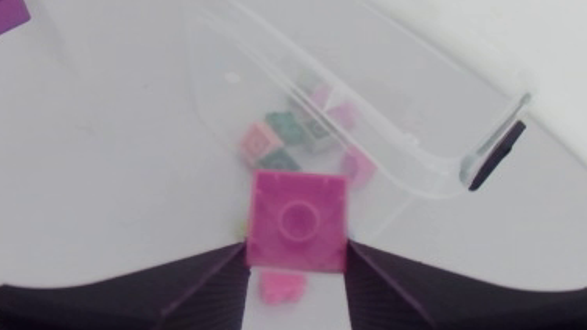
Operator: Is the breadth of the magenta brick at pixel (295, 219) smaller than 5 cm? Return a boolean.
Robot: True
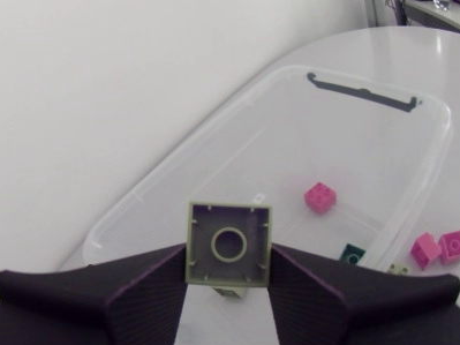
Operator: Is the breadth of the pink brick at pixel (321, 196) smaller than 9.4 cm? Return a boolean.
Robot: True
